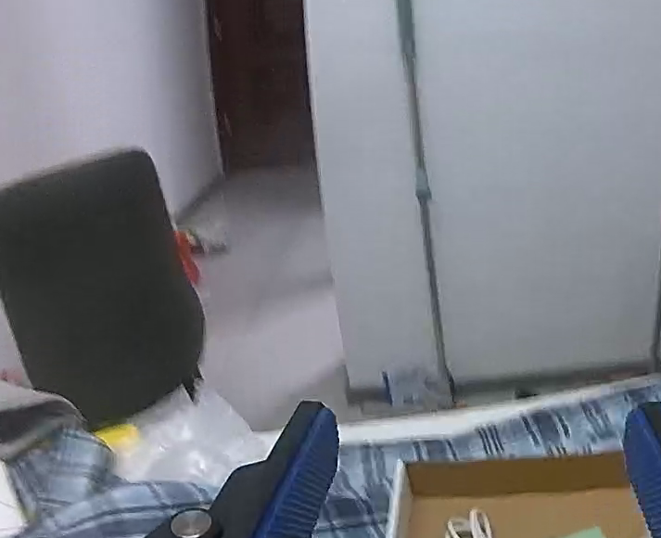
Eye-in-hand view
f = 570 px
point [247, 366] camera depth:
79.2 inches
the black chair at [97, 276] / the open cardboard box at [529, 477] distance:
33.1 inches
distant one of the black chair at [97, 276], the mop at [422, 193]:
The mop
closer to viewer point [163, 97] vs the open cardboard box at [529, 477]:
The open cardboard box at [529, 477]
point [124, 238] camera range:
38.7 inches
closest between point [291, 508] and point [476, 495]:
Point [291, 508]
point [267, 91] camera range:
154.4 inches
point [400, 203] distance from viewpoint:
55.1 inches
